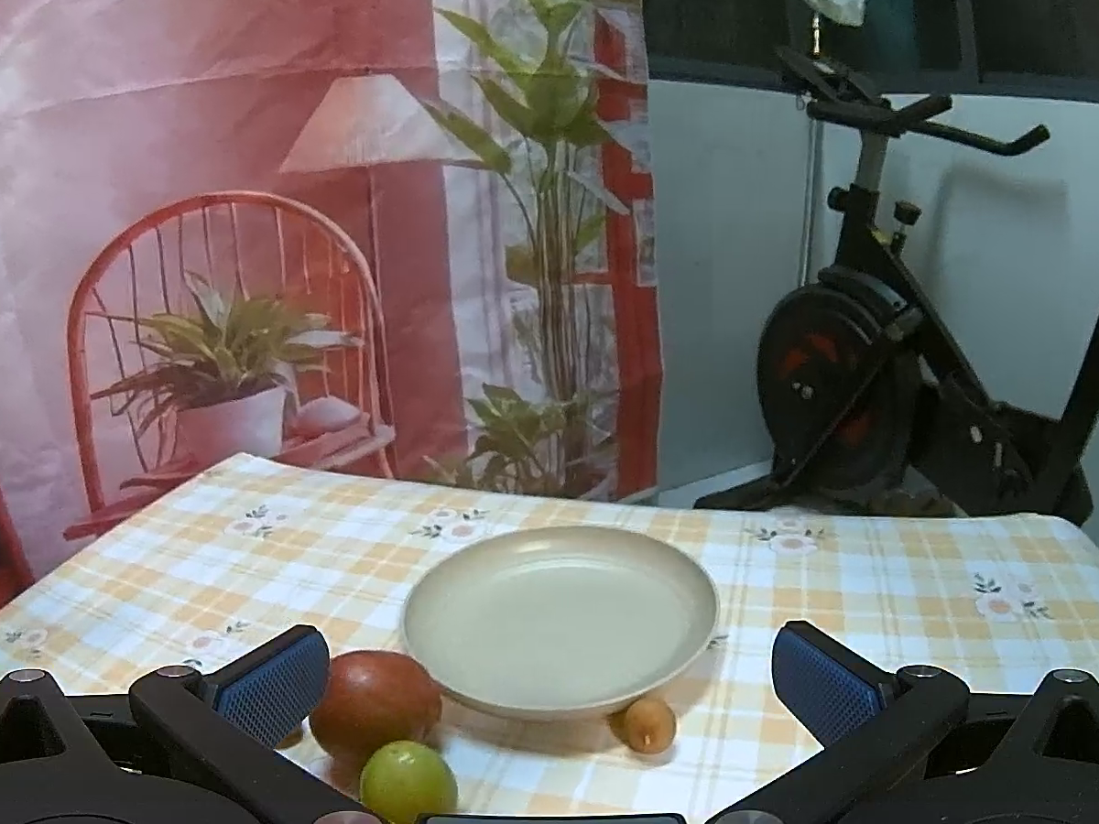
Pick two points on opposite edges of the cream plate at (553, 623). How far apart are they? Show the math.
Real size ≈ 19.4 cm
Opposite edges: (403, 636), (716, 610)
Apparent size = √((716 − 403)² + (636 − 610)²) = 314 px
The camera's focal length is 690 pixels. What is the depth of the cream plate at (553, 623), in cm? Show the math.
Distance from the camera = focal length × real size / apparent size = 690 × 19.4 / 314 = 42.6 cm
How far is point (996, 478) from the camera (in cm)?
100.9
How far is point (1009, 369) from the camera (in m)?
1.209
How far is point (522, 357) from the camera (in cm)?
102.3
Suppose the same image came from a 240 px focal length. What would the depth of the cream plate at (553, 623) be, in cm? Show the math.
Distance from the camera = focal length × real size / apparent size = 240 × 19.4 / 314 = 14.8 cm
